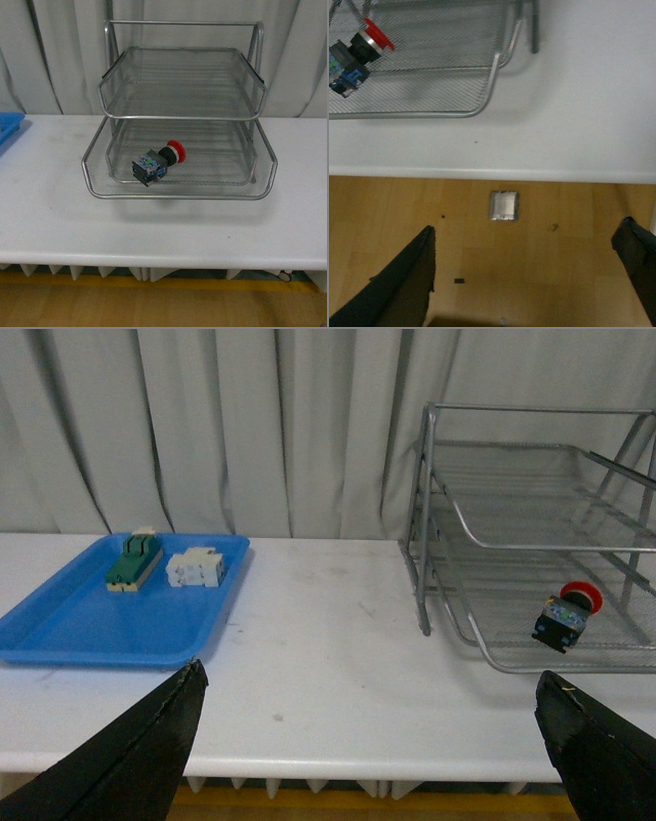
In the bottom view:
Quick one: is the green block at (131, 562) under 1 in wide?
No
